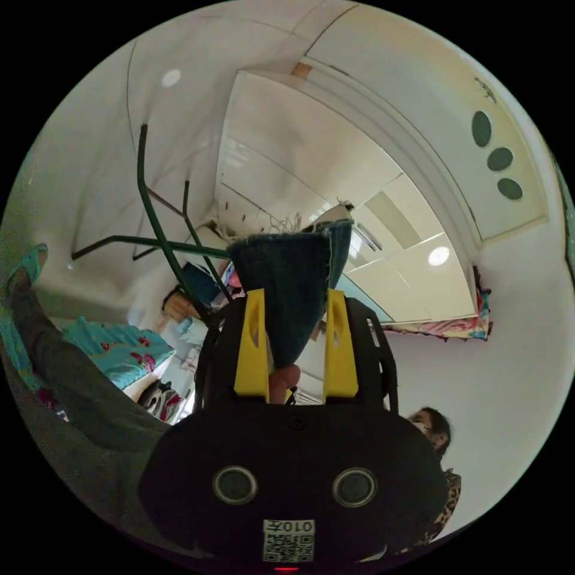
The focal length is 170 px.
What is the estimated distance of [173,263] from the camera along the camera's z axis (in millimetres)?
442

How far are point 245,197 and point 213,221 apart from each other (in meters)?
0.734

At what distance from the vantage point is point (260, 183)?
0.995m

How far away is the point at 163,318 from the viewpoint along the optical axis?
6.383 ft

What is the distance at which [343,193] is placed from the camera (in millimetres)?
792

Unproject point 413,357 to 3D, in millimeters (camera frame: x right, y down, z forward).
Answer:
(1556, 793, 1683)

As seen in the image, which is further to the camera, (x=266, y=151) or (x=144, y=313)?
(x=144, y=313)

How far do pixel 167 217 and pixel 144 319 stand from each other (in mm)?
1229

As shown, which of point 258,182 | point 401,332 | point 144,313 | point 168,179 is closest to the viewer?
point 168,179

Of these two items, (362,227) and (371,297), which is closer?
(362,227)

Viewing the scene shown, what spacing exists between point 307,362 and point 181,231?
299.9cm

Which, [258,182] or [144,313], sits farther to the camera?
[144,313]

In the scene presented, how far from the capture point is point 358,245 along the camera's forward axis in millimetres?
1085

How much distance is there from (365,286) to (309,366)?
227.7 centimetres

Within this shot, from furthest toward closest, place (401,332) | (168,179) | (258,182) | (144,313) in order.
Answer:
(401,332) → (144,313) → (258,182) → (168,179)

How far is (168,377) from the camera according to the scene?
79.43 inches

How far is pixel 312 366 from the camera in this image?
3162 mm

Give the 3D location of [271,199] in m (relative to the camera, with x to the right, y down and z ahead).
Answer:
(-0.133, -0.677, 1.088)

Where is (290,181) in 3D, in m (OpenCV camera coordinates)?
(0.003, -0.678, 0.881)

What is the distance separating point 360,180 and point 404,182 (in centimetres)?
21.4

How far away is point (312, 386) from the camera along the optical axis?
305.7 centimetres

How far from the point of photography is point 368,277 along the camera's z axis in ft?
4.368

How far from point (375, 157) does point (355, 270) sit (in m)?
0.929
